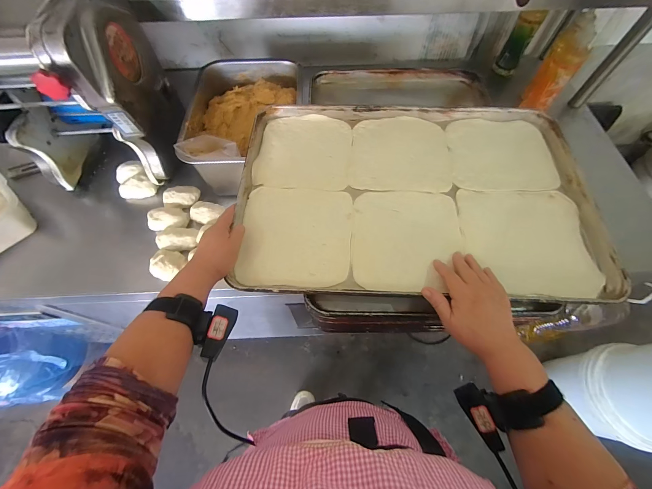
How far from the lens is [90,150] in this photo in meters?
0.772

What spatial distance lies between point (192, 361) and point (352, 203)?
112.8cm

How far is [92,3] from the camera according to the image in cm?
49.4

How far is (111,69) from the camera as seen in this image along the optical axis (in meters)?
0.501

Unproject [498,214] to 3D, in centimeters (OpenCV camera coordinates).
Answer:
(29.8, -5.2, 49.1)

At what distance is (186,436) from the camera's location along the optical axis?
3.663 feet

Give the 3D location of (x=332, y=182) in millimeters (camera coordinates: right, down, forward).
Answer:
(13, -117, 533)

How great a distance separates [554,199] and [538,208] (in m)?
0.040

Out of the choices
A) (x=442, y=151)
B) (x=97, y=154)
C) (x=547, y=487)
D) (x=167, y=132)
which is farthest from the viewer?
(x=97, y=154)

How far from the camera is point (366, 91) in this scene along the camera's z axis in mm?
718

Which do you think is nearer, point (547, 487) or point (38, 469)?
point (38, 469)

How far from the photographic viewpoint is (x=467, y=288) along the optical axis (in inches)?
15.16

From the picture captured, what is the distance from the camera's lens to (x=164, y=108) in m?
0.689

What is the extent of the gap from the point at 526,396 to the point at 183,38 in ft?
4.090

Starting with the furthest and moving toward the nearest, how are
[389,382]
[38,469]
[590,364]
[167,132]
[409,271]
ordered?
[389,382]
[590,364]
[167,132]
[409,271]
[38,469]

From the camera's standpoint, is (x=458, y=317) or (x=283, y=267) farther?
(x=283, y=267)

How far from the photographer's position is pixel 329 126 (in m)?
0.596

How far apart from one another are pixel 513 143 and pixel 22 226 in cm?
106.9

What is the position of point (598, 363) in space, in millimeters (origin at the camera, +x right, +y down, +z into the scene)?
(901, 393, 938)

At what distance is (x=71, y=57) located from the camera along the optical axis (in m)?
0.448

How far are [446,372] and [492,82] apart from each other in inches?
45.22

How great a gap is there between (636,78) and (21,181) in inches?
81.28
